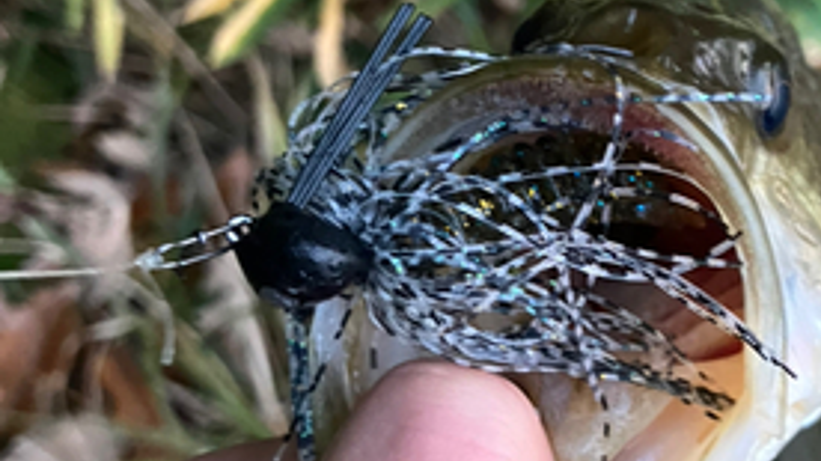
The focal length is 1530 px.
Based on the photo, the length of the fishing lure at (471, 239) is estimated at 85 millimetres.
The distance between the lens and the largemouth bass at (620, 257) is 203 millimetres.
